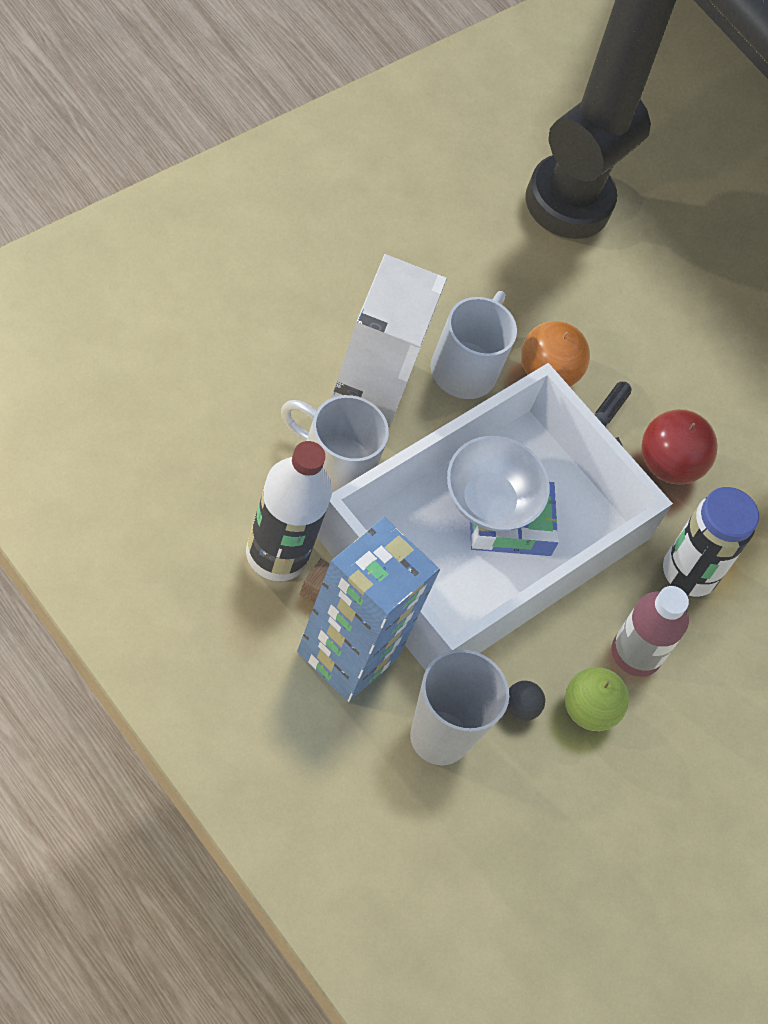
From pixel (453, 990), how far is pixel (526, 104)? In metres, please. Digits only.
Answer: 1.1
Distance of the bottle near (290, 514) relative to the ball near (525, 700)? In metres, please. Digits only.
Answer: 0.3
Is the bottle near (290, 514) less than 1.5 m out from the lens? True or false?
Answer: False.
